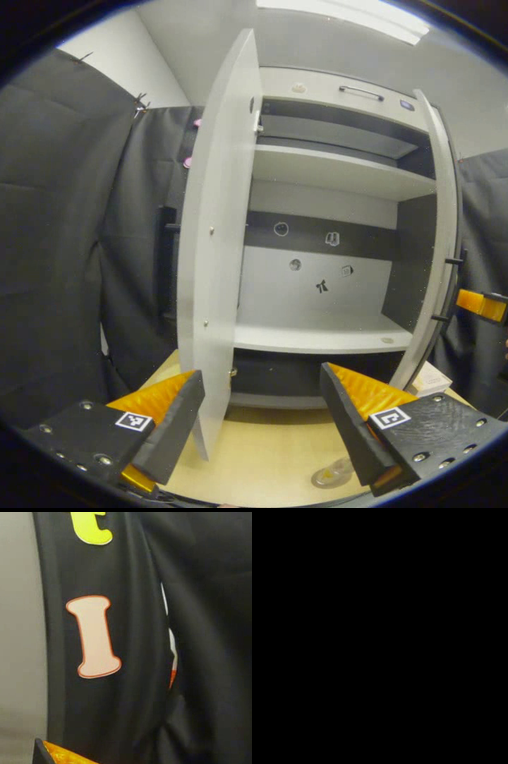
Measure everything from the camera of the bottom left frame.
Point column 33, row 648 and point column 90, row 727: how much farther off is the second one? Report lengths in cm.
Around 65.3 centimeters.

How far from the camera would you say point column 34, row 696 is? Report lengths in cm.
Around 24.4 centimeters.

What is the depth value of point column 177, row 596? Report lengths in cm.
Around 97.1 centimeters.

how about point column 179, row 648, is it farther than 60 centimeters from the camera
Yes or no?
Yes.

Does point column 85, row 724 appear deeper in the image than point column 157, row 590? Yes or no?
No.

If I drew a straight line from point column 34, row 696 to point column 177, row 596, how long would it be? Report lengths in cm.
Around 82.0 centimeters.

